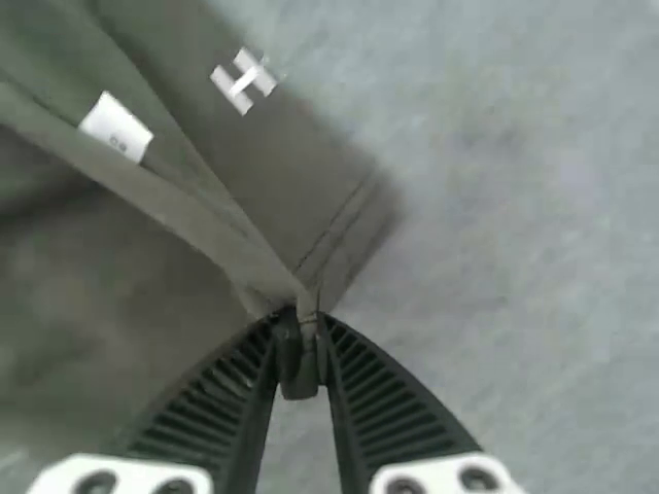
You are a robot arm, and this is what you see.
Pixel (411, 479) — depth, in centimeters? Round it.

About 7 centimeters

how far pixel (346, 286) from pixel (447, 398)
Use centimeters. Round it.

About 9 centimeters

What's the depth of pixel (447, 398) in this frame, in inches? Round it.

About 10 inches

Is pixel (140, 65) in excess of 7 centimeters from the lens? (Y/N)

Y

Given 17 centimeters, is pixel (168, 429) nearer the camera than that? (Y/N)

Y

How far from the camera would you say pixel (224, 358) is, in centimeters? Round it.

About 11 centimeters

